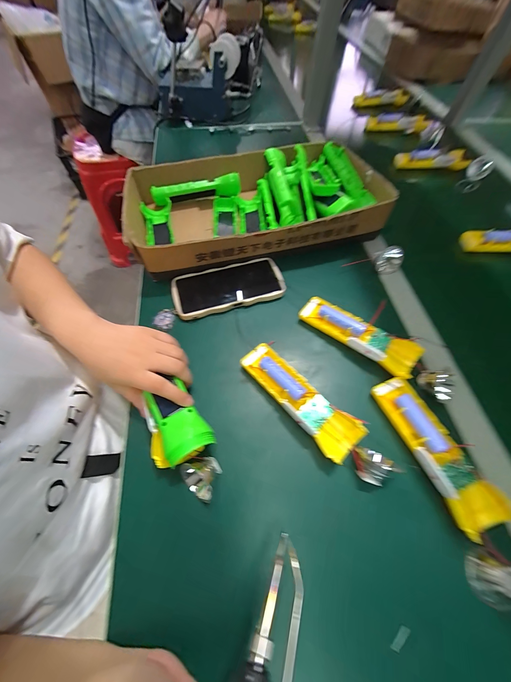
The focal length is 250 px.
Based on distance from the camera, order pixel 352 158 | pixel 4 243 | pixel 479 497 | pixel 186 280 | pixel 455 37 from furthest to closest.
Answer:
pixel 455 37 > pixel 352 158 > pixel 186 280 > pixel 4 243 > pixel 479 497

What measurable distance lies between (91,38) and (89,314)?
106.7 centimetres

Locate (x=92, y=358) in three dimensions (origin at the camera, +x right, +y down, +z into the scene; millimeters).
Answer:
(-180, 19, 277)

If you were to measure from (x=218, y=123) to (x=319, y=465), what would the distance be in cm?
85.2

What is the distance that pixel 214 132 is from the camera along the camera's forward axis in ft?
2.196

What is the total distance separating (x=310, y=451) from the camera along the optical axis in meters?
0.292

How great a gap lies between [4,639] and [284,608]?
0.266 metres

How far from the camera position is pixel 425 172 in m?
0.611

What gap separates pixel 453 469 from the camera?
0.850ft

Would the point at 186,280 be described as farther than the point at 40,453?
Yes

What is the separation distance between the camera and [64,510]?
26.9 centimetres

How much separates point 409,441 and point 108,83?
4.329 feet

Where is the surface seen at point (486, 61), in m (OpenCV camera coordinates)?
(0.556, -0.674, 0.605)

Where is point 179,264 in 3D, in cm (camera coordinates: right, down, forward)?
(-11.8, -11.9, 39.1)

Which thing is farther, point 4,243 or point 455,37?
point 455,37

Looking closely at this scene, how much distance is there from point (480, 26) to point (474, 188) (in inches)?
28.57

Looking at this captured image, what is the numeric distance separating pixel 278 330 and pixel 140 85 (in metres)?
1.185

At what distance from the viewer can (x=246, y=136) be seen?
681 millimetres

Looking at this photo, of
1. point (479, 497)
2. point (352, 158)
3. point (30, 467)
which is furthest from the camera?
point (352, 158)

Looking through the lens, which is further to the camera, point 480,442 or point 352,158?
point 352,158

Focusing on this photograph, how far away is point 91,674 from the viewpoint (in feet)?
0.580

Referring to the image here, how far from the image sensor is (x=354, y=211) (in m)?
0.385

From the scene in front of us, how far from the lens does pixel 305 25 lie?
1172 mm
